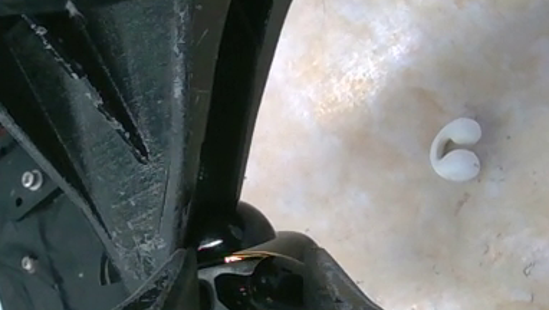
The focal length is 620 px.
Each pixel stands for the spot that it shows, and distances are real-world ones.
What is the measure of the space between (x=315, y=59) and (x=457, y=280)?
13.0 cm

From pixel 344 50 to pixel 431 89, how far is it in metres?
0.051

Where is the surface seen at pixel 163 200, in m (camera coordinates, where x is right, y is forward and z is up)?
(-0.025, 0.140, -0.010)

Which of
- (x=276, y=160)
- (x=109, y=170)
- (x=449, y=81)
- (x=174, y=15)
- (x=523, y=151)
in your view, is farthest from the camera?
(x=276, y=160)

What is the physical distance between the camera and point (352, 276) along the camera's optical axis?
0.969 feet

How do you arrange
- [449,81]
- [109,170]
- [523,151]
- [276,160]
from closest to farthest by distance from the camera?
[109,170]
[523,151]
[449,81]
[276,160]

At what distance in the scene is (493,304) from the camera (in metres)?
0.263

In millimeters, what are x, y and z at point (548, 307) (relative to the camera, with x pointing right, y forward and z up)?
(112, 252, -63)

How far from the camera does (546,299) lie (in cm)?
25.3

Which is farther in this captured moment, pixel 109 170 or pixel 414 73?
pixel 414 73

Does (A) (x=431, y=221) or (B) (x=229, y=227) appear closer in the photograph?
(B) (x=229, y=227)

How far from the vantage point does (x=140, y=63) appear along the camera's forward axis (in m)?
0.132

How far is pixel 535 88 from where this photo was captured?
0.268 m

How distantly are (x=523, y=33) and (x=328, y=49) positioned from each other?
0.094 metres

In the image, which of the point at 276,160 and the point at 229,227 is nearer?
the point at 229,227

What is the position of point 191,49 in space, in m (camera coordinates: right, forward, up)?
(-0.016, 0.121, 0.020)

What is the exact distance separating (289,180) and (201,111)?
0.625 feet

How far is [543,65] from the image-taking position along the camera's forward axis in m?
0.268

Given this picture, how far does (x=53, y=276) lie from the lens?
15.09 inches

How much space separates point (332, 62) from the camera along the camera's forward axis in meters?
0.318

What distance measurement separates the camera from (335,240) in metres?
0.303

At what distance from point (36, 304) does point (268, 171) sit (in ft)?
0.590

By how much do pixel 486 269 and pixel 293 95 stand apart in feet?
0.422
